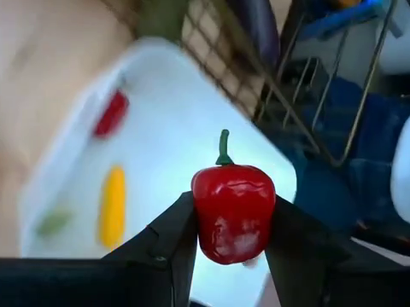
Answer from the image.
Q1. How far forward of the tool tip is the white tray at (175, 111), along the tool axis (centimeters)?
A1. roughly 15.0 cm

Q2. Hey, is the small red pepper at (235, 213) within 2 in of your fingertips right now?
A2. yes

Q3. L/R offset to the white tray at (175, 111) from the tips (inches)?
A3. left 1.1 in

